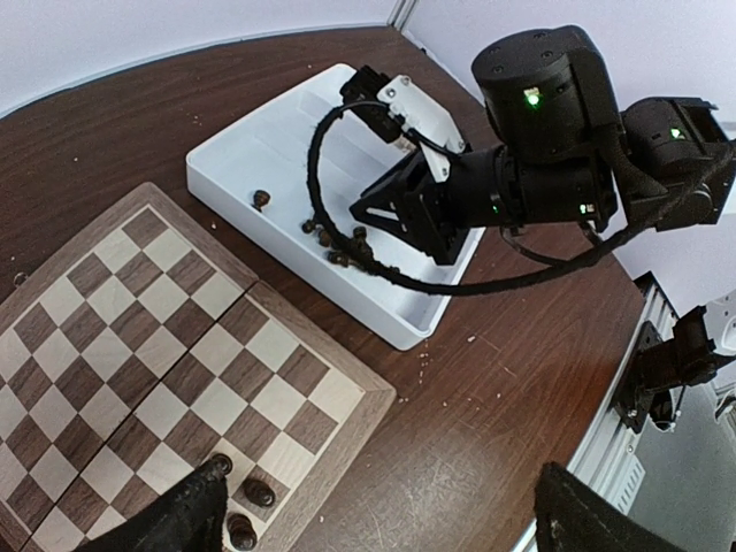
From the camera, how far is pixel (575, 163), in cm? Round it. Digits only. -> 20
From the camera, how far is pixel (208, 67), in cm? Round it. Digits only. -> 42
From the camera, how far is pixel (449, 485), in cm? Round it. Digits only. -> 30
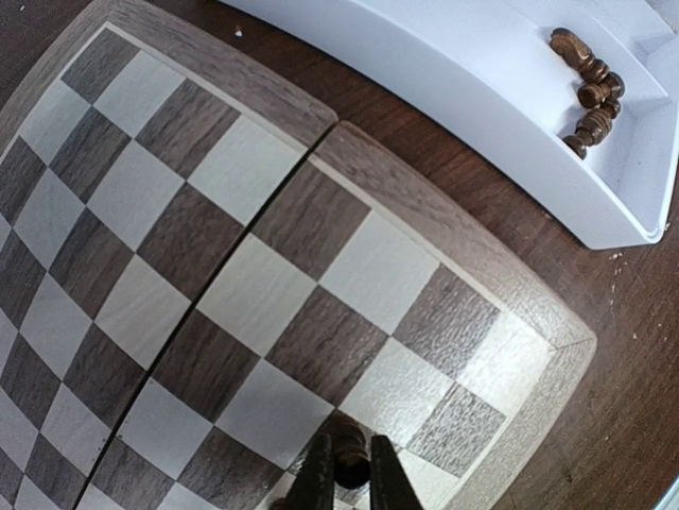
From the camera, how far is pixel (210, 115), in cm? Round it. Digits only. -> 11
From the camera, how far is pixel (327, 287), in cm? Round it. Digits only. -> 12
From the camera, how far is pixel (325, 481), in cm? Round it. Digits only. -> 7
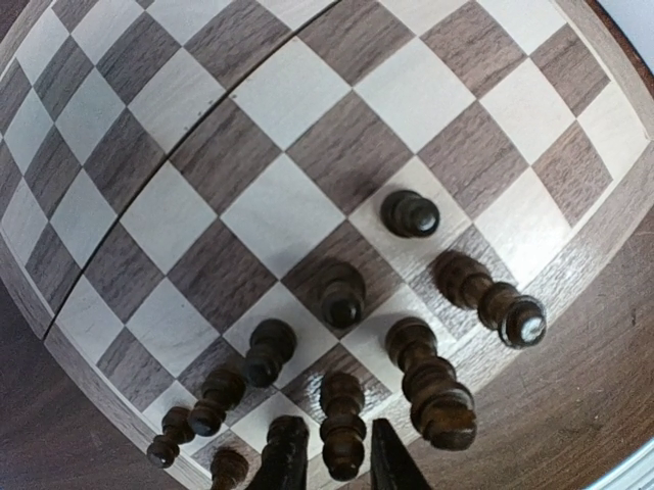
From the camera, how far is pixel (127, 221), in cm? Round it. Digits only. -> 11
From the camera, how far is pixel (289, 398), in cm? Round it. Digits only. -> 12
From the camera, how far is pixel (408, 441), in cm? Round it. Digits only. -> 12
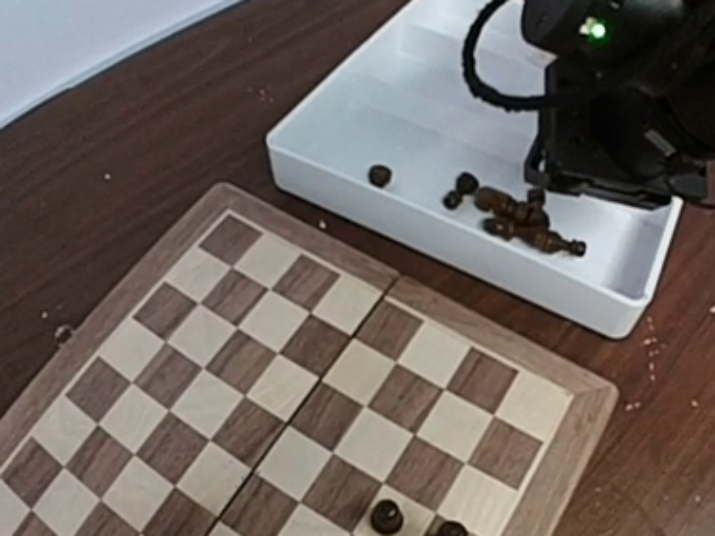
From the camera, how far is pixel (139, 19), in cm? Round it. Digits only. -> 58
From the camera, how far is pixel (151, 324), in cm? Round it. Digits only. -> 37
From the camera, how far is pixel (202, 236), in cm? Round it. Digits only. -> 40
